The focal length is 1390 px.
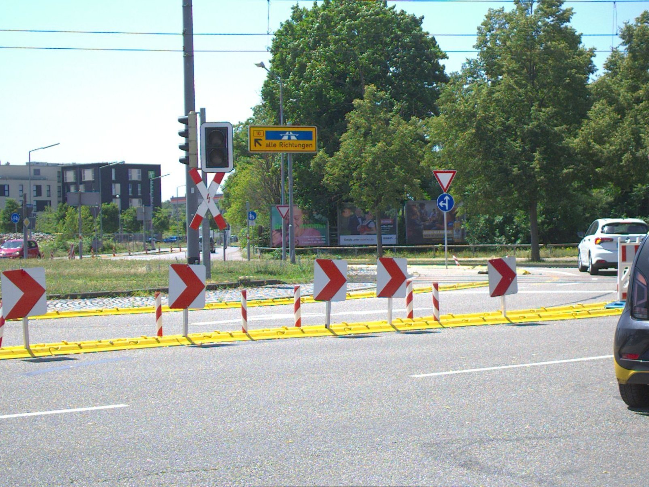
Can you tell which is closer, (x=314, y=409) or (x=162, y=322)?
(x=314, y=409)

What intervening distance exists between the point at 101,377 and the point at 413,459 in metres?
4.95

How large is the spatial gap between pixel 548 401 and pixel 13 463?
14.8 ft

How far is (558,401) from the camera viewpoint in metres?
11.2

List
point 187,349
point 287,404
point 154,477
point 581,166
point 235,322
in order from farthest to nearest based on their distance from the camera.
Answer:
point 581,166 > point 235,322 > point 187,349 > point 287,404 > point 154,477

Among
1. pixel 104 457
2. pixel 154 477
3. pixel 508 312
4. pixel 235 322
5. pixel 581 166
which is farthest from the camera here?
pixel 581 166

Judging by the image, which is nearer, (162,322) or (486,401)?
(486,401)

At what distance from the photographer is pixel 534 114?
204 ft

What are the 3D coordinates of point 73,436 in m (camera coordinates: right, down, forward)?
(-1.73, 1.32, 9.62)

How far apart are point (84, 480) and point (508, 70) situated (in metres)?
56.9

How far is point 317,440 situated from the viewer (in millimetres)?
9406

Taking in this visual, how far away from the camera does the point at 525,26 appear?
65.3 meters

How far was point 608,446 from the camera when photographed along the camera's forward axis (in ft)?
30.0

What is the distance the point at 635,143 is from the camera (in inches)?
2233

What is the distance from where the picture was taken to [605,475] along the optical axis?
8178 millimetres

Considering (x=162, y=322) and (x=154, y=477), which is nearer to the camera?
(x=154, y=477)

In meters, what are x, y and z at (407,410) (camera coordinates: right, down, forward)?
(0.64, 1.28, 10.74)

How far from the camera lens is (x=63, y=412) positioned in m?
10.7

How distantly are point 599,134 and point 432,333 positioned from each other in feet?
136

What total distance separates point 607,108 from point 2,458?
186 ft

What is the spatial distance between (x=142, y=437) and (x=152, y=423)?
518 mm

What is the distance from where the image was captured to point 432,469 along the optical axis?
8362 mm

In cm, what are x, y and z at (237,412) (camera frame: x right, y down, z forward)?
(-67, 129, 1072)
